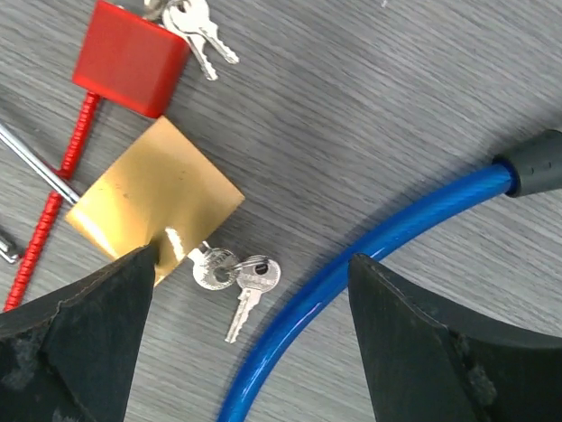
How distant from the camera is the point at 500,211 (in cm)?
18.3

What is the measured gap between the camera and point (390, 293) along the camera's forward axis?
0.102 meters

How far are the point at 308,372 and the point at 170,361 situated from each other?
0.066 meters

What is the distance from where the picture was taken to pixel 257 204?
6.64 inches

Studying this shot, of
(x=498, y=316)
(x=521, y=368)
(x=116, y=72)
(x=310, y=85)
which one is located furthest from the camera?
(x=498, y=316)

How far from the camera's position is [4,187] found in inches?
6.07

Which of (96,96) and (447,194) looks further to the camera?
(447,194)

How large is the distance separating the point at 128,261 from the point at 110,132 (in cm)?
6.3

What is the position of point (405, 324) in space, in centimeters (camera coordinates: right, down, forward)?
(2.9, 2.6, 9.2)

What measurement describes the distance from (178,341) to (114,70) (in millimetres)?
118

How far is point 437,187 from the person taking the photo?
0.581 ft

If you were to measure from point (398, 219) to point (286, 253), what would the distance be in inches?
1.97

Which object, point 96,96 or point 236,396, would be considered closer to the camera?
point 96,96

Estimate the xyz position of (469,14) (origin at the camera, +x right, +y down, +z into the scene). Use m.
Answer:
(0.077, -0.080, 0.164)

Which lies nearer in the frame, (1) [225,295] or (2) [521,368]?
(2) [521,368]

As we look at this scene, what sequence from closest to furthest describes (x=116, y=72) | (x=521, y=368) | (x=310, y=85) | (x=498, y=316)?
(x=521, y=368) → (x=116, y=72) → (x=310, y=85) → (x=498, y=316)

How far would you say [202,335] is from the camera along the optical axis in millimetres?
177

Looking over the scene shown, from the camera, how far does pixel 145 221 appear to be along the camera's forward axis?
14.8 centimetres

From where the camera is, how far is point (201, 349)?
7.03 inches

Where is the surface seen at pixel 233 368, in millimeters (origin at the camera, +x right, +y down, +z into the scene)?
(-23, 74, 182)

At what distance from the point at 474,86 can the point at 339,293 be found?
0.350 feet

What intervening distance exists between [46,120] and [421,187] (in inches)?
6.34

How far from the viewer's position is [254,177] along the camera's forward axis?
0.166 m
